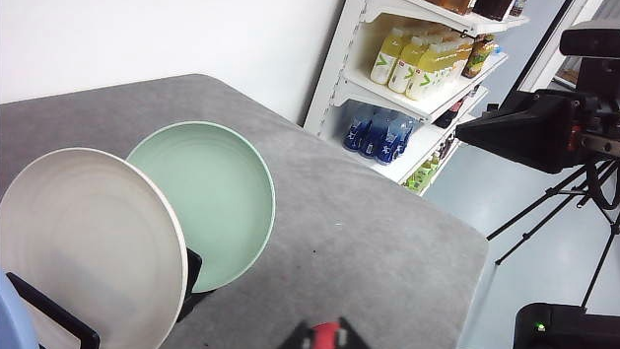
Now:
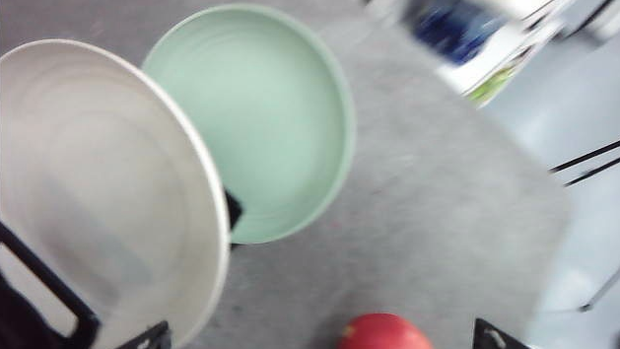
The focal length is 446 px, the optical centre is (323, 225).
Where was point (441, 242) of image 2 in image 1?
[374, 281]
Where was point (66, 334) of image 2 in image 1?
out of view
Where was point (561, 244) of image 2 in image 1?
[480, 274]
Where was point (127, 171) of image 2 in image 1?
[112, 234]
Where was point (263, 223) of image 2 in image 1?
[219, 273]
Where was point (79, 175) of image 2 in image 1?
[76, 245]
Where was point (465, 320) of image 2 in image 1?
[401, 336]
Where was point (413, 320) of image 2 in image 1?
hidden
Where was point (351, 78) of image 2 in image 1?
[284, 173]
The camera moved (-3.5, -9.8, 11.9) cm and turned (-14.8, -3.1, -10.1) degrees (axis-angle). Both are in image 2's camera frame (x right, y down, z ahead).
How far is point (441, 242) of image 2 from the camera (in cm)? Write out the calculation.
In image 1: (374, 281)
Lens distortion: small
Corrected for the turn = (374, 281) rotated by (14.8, 3.1, 10.1) degrees = (398, 176)
Shift in y = 176 - 242 = -66 px
Pixels from centre = 176 - 225 = -49 px
Depth = (focal length · move down - pixels from centre · move ahead) / shift = (446 · (-9.8) - (-49) · 11.9) / (-66) = (-4370.8 - (-583.1)) / (-66) = -3787.7 / (-66) = 57.4 cm
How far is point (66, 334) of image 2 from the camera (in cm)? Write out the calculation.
In image 1: out of view, so can't triangulate
Depth ≈ 32.2 cm
